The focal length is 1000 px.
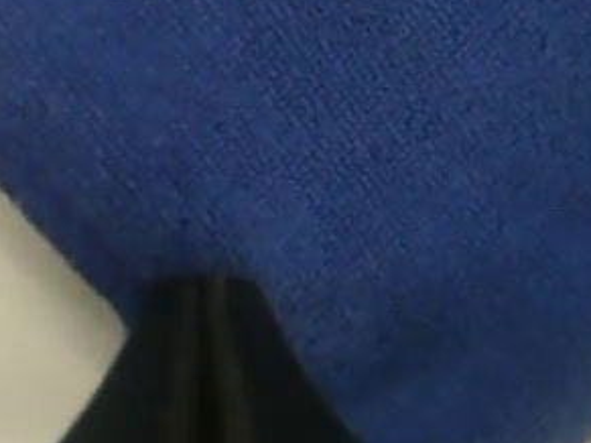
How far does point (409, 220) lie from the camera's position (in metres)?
0.134

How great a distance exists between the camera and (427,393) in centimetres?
13.9

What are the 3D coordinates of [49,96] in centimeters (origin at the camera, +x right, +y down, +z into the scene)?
(-3.0, -1.5, 11.7)

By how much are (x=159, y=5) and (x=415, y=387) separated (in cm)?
6.0

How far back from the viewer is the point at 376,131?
0.428ft

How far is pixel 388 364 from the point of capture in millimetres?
136

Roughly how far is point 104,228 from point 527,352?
0.196ft

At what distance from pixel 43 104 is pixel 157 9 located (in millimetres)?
18

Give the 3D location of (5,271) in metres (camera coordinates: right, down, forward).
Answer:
(-0.037, 0.007, 0.127)

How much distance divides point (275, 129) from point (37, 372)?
4.5 cm

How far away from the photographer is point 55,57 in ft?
0.383

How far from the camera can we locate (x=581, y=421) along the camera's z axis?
14.8 cm

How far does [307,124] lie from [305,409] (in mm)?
47

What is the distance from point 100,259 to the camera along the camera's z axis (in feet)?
0.403

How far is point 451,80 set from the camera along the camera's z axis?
0.435ft

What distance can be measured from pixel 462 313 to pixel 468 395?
0.011 m

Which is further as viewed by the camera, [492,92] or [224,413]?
[492,92]

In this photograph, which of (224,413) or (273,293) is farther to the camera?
(273,293)

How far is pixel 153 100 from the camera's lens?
0.121 m

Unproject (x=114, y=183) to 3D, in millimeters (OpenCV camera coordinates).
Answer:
(-22, -4, 121)
